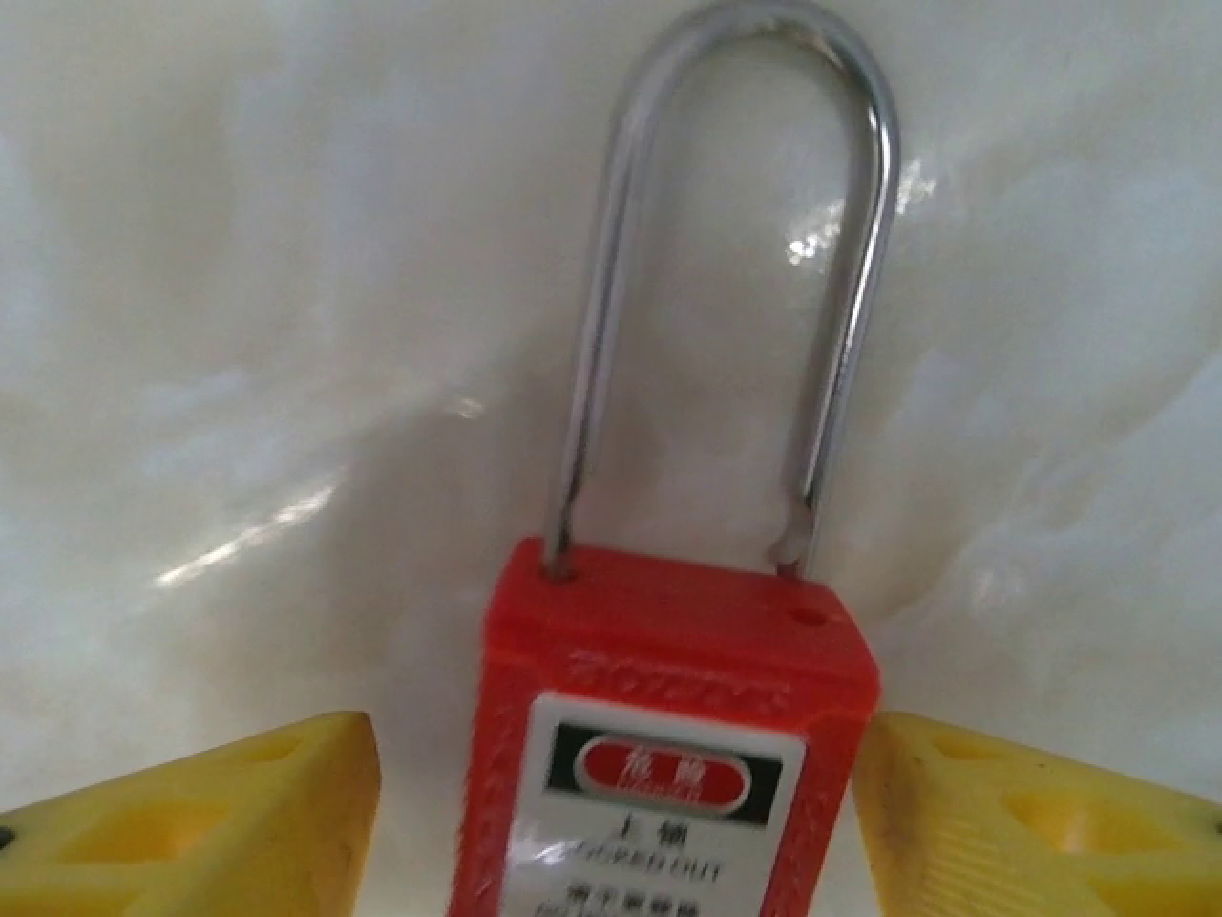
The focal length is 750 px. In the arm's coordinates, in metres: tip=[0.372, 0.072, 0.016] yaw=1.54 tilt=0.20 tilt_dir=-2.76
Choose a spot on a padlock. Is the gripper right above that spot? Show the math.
Padlock: pixel (673, 715)
Where the gripper would land: (616, 750)
Offset right in the image ≈ 0.007 m
Offset up in the image ≈ 0.016 m
Image right, in the arm's axes = (cos(yaw), sin(yaw)) = (cos(1.54), sin(1.54)) = (0.031, 1.000)
Image up, in the arm's axes = (-sin(yaw), cos(yaw)) = (-1.000, 0.031)
Move = offset right * image right + offset up * image up = 0.007 * (0.031, 1.000) + 0.016 * (-1.000, 0.031) = (-0.016, 0.007) m
Target = tip + move = (0.372, 0.072) + (-0.016, 0.007) = (0.356, 0.079) m
Distance to move = sqrt((-0.016)^2 + 0.007^2) = 0.017 m
Lined up (within 0.02 m)? 0.017 < 0.02, so yes
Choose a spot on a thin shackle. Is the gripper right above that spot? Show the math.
Thin shackle: pixel (707, 33)
Where the gripper would land: (616, 750)
Offset right in the image ≈ 0.010 m
Offset up in the image ≈ 0.081 m
Image right, in the arm's axes = (cos(yaw), sin(yaw)) = (cos(1.54), sin(1.54)) = (0.031, 1.000)
Image up, in the arm's axes = (-sin(yaw), cos(yaw)) = (-1.000, 0.031)
Move = offset right * image right + offset up * image up = 0.010 * (0.031, 1.000) + 0.081 * (-1.000, 0.031) = (-0.081, 0.013) m
Target = tip + move = (0.372, 0.072) + (-0.081, 0.013) = (0.291, 0.085) m
Distance to move = sqrt((-0.081)^2 + 0.013^2) = 0.082 m
Lined up (within 0.02 m)? 0.082 >= 0.02, so no
